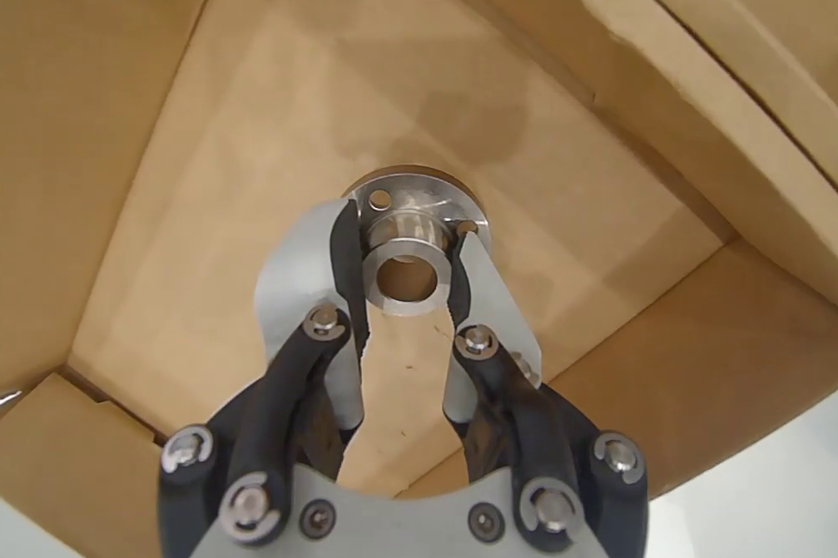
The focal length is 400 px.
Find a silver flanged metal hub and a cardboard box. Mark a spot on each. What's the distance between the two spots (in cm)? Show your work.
Silver flanged metal hub: pixel (413, 210), depth ≈ 12.5 cm
Cardboard box: pixel (195, 16), depth ≈ 14.1 cm
Difference across the image ≈ 10.8 cm
Depth difference = 14.1 − 12.5 = 1.6 cm
Total distance = √(difference across the image² + depth difference²) = √(10.8² + 1.6²) = 10.9 cm
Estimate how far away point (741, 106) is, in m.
0.069
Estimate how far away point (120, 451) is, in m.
0.224
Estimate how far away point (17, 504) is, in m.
0.190
